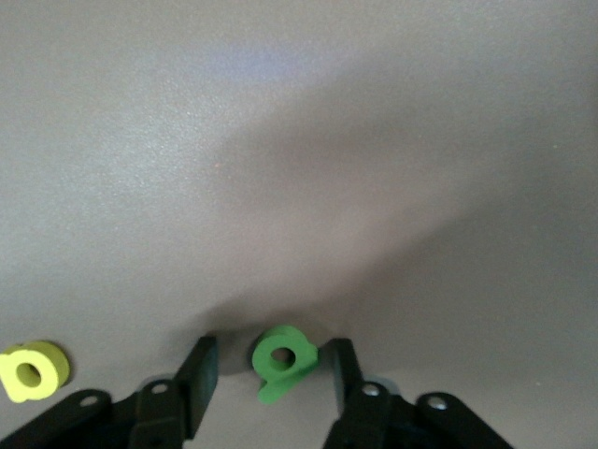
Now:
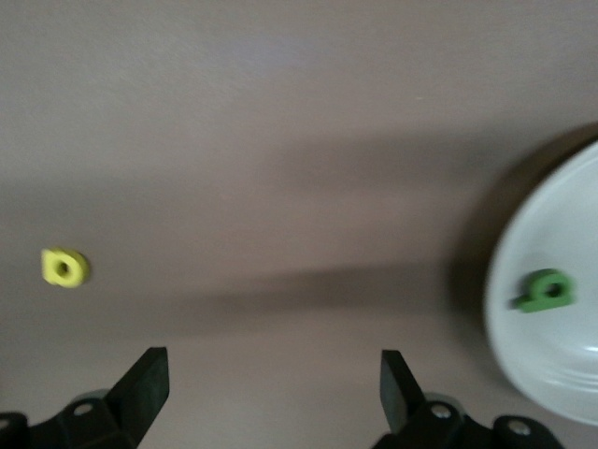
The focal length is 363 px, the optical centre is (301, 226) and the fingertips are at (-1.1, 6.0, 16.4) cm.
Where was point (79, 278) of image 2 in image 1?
[57, 380]
